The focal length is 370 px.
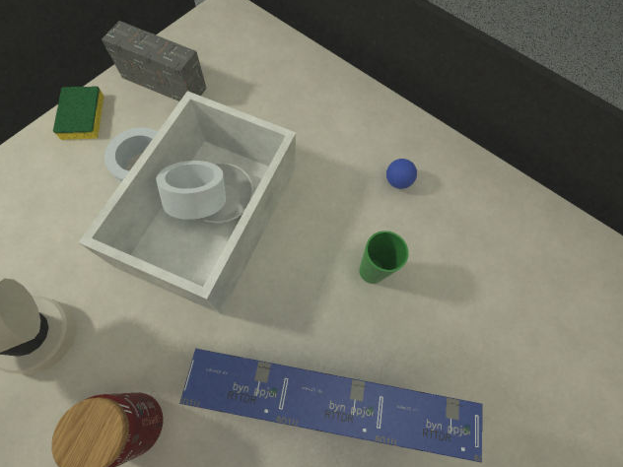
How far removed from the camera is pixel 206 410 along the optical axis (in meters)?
0.557

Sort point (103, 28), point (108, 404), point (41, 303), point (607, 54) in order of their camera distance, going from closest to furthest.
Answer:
point (108, 404) < point (41, 303) < point (103, 28) < point (607, 54)

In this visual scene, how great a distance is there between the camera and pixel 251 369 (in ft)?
1.267

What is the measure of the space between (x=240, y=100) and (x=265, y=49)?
155 mm

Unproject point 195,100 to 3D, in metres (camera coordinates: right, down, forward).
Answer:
(-0.194, -0.222, 0.623)

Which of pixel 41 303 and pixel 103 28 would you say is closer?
pixel 41 303

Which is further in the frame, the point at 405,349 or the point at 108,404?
the point at 405,349

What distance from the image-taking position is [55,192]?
0.675 m

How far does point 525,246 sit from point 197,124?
64.7 centimetres

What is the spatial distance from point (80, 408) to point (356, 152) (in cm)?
60.1

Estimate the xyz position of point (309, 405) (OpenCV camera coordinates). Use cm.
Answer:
(-0.2, 17.4, 37.7)

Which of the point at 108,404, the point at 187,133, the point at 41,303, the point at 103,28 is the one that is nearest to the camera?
the point at 108,404

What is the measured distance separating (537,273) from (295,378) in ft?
1.705

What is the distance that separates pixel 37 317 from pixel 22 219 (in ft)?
0.780

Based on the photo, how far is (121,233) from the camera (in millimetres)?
586

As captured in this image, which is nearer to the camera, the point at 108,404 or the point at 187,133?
the point at 108,404

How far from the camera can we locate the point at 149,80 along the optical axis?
2.443 feet

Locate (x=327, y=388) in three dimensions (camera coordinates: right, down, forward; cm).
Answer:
(1.7, 16.0, 38.4)

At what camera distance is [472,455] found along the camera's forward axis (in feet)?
1.209

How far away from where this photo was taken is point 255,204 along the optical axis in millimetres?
557

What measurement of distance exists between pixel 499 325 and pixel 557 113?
1.293 feet

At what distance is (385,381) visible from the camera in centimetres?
58.7

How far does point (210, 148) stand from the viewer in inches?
28.59
